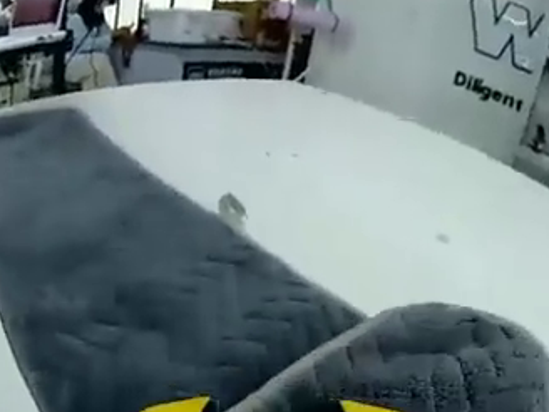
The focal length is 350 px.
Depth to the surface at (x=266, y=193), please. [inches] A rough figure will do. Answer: It's 13 inches away.
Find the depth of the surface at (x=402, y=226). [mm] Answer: Its depth is about 330 millimetres.
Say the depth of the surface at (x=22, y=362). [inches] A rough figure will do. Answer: 5 inches or so.
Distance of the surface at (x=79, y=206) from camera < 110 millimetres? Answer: nope
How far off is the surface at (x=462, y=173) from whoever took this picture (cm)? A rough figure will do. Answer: Around 55 centimetres.
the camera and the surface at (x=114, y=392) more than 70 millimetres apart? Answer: yep
